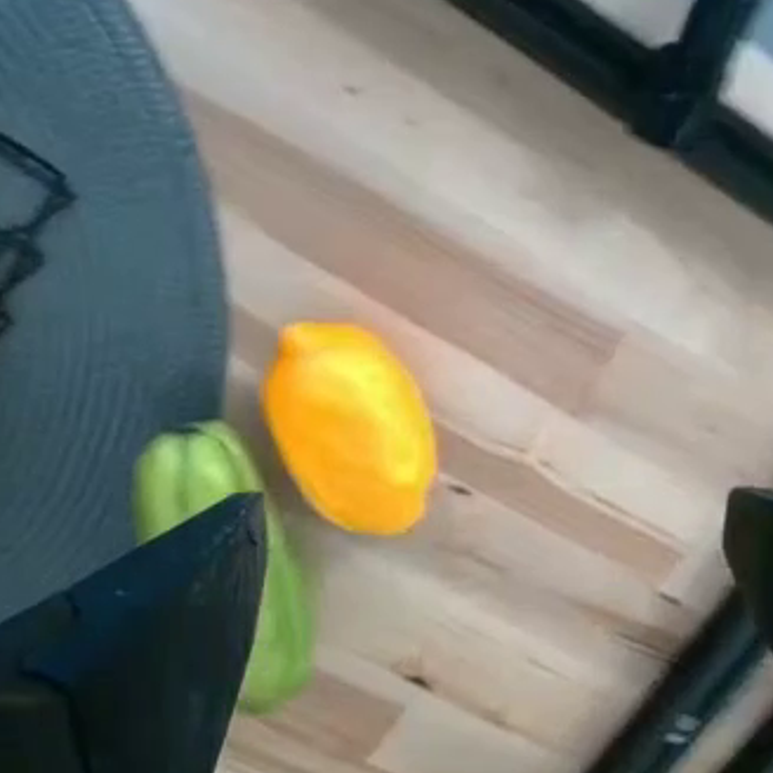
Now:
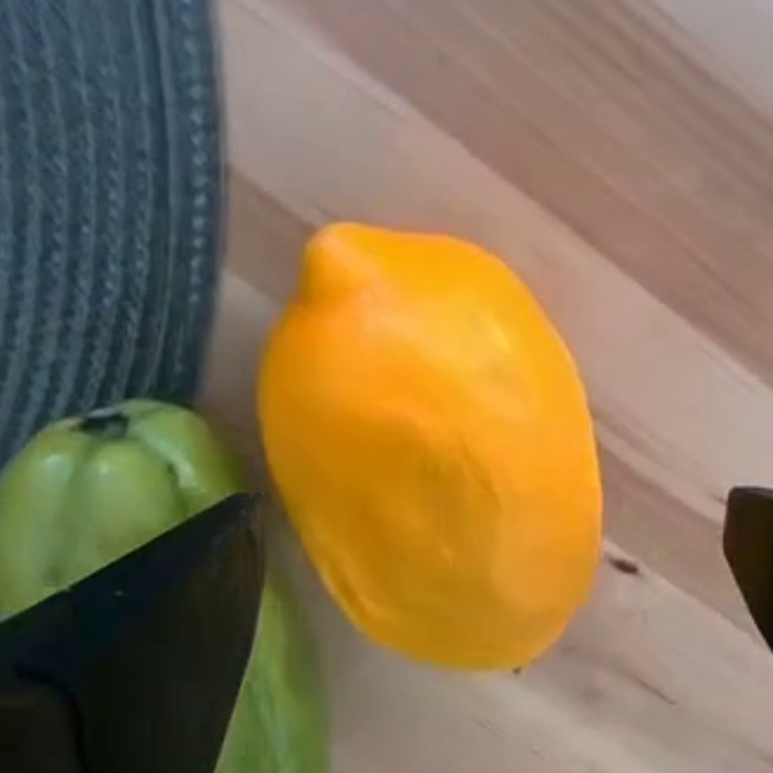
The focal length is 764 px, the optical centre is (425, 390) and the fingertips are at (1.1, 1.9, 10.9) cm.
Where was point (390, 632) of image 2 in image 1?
[340, 511]
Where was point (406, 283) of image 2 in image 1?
[329, 347]
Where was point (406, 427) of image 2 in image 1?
[337, 405]
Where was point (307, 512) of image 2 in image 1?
[293, 454]
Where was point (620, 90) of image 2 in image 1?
[411, 250]
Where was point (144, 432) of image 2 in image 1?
[208, 431]
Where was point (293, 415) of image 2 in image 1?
[285, 409]
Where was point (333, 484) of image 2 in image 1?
[306, 437]
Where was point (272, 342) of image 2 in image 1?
[270, 376]
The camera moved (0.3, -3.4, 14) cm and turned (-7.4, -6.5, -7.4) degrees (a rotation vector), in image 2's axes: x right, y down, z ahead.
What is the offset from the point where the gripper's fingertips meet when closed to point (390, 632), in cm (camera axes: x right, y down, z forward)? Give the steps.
Match in image 1: (340, 511)
Lens distortion: small
With the camera's turn undone = (340, 511) rotated by (7.4, 6.5, 7.4) degrees = (419, 405)
Disparity in y = 405 − 632 = -227 px
Pixels from centre = 405 − 390 = 15 px
Depth = (focal length × move down − pixels from centre × move ahead) / disparity = (764 × (-3.4) − 15 × 14) / (-227) = (-2597.6 − 210) / (-227) = -2807.6 / (-227) = 12.4 cm
Right of the camera = (x − centre x) × depth / focal length = (390 − 425) × 12.4 / 764 = -0.6 cm
Down from the camera = (y − centre y) × depth / focal length = (632 − 390) × 12.4 / 764 = 3.9 cm
From the fingertips = (right, down, depth) − fingertips = (-0.6, 3.9, 12.4) − (1.1, 1.9, 10.9) = (-1.7, 2.0, 1.5) cm
Would the fingertips close on that exact spot? no
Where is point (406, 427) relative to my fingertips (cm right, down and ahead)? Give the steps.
Match in image 1: (337, 405)
Lens distortion: small
With the camera's turn undone = (337, 405) rotated by (7.4, 6.5, 7.4) degrees = (429, 300)
Disparity in y = 300 − 427 = -127 px
Pixels from centre = 300 − 390 = -90 px
Depth = (focal length × move down − pixels from centre × move ahead) / disparity = (764 × (-3.4) − (-90) × 14) / (-127) = (-2597.6 − (-1260)) / (-127) = -1337.6 / (-127) = 10.5 cm
Right of the camera = (x − centre x) × depth / focal length = (406 − 425) × 10.5 / 764 = -0.3 cm
Down from the camera = (y − centre y) × depth / focal length = (427 − 390) × 10.5 / 764 = 0.5 cm
From the fingertips = (right, down, depth) − fingertips = (-0.3, 0.5, 10.5) − (1.1, 1.9, 10.9) = (-1.4, -1.4, -0.4) cm
Would the fingertips close on that exact spot? maybe
